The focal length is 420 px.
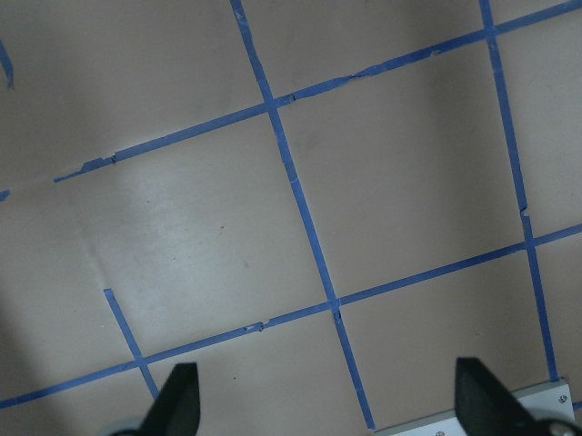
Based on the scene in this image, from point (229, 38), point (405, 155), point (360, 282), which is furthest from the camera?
point (360, 282)

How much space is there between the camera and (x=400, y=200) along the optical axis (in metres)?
0.474

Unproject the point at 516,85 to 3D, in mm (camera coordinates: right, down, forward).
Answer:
(234, -138, 446)

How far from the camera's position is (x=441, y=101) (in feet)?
1.472

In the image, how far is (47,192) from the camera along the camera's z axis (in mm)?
461

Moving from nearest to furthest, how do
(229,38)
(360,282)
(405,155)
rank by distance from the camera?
(229,38), (405,155), (360,282)

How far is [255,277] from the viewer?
1.614 feet

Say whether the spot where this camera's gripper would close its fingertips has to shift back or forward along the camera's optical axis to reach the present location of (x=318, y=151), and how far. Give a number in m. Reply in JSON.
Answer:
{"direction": "forward", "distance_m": 0.299}

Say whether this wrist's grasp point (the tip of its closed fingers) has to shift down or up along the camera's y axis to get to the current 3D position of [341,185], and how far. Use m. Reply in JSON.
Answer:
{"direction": "up", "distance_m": 0.093}

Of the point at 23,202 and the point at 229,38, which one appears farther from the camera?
the point at 23,202

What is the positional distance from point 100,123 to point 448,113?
37.2 cm

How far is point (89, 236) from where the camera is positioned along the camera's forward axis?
47.5cm

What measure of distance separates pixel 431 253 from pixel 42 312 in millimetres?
464

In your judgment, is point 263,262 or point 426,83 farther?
point 263,262

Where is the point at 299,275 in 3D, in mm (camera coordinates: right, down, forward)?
(4, 71, 493)

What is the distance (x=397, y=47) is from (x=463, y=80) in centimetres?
7.8

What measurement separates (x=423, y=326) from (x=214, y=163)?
1.038ft

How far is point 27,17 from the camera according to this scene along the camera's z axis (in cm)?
41.8

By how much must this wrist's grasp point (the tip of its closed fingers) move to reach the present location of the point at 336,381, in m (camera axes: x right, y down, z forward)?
(0.039, 0.149, 0.369)

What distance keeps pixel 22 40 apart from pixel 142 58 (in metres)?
0.121

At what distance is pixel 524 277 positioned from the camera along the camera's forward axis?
50.1cm

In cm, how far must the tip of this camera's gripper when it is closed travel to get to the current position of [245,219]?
32.7

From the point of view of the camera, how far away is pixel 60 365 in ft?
1.685

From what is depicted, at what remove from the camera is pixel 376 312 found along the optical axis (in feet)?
1.664

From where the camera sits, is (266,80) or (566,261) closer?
(266,80)

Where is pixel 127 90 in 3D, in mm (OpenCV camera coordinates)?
(-176, -131, 438)

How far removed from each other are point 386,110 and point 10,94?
39.5 cm
